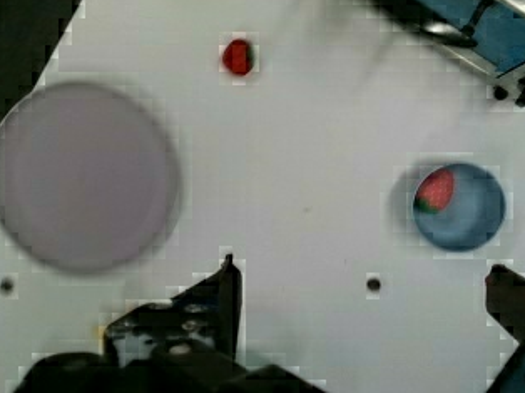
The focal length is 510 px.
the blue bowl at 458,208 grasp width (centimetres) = 10.0
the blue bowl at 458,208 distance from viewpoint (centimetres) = 58.8
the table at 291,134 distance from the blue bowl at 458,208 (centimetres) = 20.8
